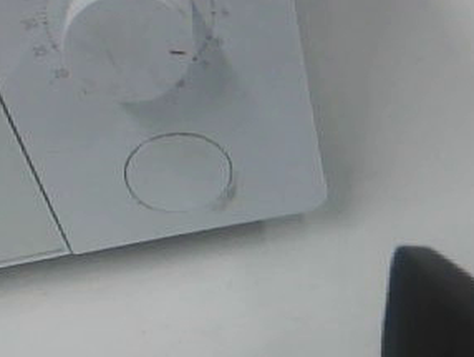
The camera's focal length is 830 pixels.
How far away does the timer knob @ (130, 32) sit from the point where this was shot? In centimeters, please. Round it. approximately 22 cm
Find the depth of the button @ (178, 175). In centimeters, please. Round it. approximately 27 cm
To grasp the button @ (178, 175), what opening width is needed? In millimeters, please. approximately 35 mm
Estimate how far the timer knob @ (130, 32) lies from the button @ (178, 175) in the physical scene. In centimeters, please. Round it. approximately 7 cm
